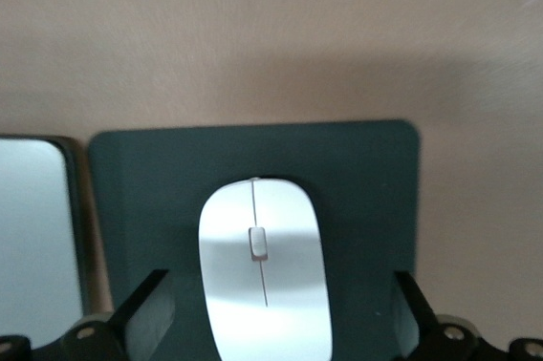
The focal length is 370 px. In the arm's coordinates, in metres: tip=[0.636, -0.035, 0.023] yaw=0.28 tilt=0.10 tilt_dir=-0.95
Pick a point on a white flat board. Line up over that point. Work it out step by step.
White flat board: at (30, 223)
Where the gripper would land: (282, 277)
Offset right in the picture ≈ -0.115 m
Offset up in the picture ≈ 0.029 m
Picture right, in the arm's axes = (cos(yaw), sin(yaw)) = (cos(0.28), sin(0.28)) = (0.961, 0.276)
Picture up, in the arm's axes = (-sin(yaw), cos(yaw)) = (-0.276, 0.961)
Move = offset right × picture right + offset up × picture up = -0.115 × (0.961, 0.276) + 0.029 × (-0.276, 0.961) = (-0.119, -0.004) m
Goal = tip + move = (0.636, -0.035) + (-0.119, -0.004) = (0.517, -0.039) m
Length of the move = √((-0.119)² + (-0.004)²) = 0.119 m
Lined up already (within 0.02 m)? 0.119 ≥ 0.02, so no
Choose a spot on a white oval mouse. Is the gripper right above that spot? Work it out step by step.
White oval mouse: at (266, 276)
Where the gripper would land: (282, 277)
Offset right in the picture ≈ -0.007 m
Offset up in the picture ≈ 0.001 m
Picture right, in the arm's axes = (cos(yaw), sin(yaw)) = (cos(0.28), sin(0.28)) = (0.961, 0.276)
Picture up, in the arm's axes = (-sin(yaw), cos(yaw)) = (-0.276, 0.961)
Move = offset right × picture right + offset up × picture up = -0.007 × (0.961, 0.276) + 0.001 × (-0.276, 0.961) = (-0.007, -0.001) m
Goal = tip + move = (0.636, -0.035) + (-0.007, -0.001) = (0.629, -0.036) m
Length of the move = √((-0.007)² + (-0.001)²) = 0.007 m
Lined up (within 0.02 m)? 0.007 < 0.02, so yes
